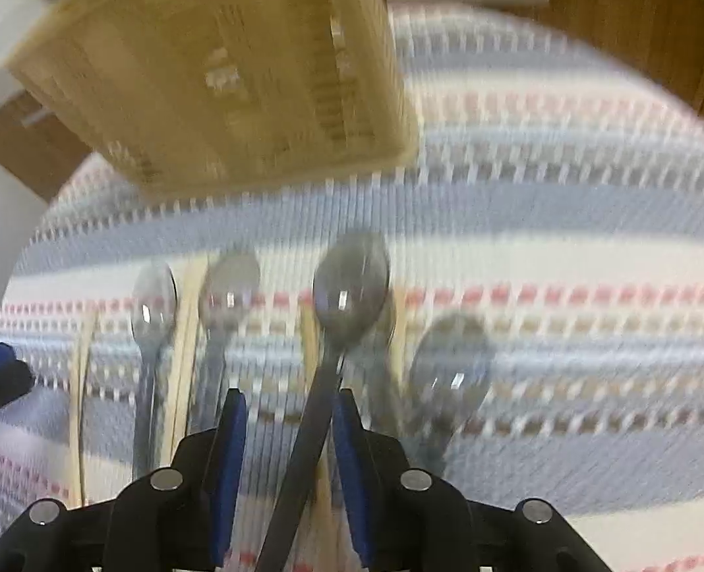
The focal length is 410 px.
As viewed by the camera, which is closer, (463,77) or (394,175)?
(394,175)

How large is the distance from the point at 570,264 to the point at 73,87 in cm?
25.3

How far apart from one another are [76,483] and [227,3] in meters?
0.261

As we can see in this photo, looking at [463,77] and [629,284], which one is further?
[463,77]

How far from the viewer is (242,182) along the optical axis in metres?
0.224

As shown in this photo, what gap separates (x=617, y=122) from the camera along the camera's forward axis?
0.635 feet

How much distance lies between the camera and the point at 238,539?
152 millimetres

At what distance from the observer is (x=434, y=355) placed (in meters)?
0.170

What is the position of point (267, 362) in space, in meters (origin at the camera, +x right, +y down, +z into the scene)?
(-0.039, 0.036, 0.185)

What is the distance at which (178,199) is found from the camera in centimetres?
24.4

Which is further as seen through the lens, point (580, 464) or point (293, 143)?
point (293, 143)

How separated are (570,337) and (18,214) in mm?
753

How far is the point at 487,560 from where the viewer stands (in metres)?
0.066

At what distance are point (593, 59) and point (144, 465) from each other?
38.1 centimetres

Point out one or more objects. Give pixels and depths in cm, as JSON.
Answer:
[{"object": "striped woven cloth", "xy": [588, 221], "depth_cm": 17.6}]

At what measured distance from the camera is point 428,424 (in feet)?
0.517

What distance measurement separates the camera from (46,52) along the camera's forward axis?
12.2cm

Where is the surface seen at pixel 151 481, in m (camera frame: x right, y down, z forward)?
(-0.040, 0.040, 0.069)
